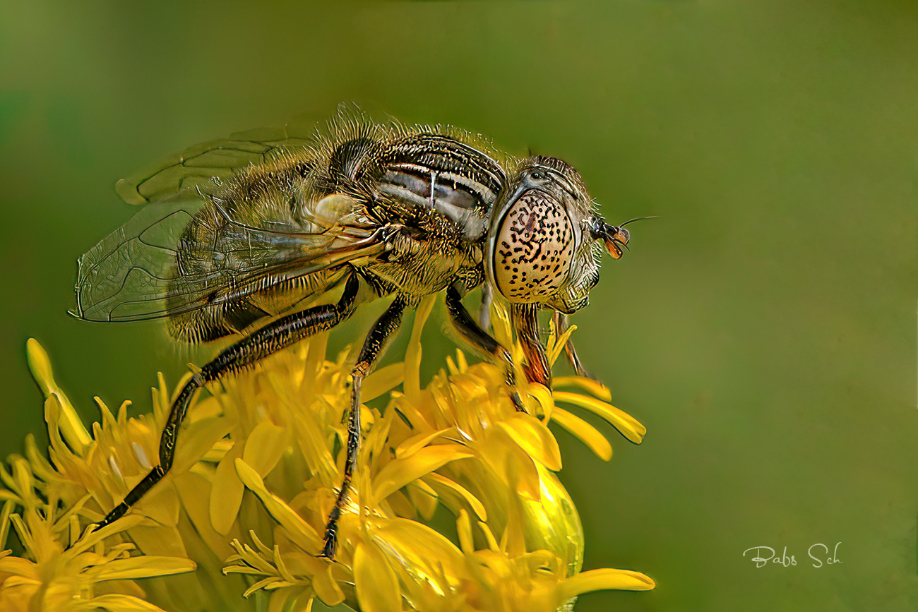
Camera-to-hoverfly range? -> The distance between the camera and the hoverfly comes out to 1.9cm.
Camera-to-spot at 8,239 range? -> The distance between the camera and the spot at 8,239 comes out to 2.6cm.
Camera-to-spot at 904,445 range? -> The distance between the camera and the spot at 904,445 comes out to 2.6cm.
Camera-to-spot at 766,5 range? -> The distance between the camera and the spot at 766,5 comes out to 2.8cm.
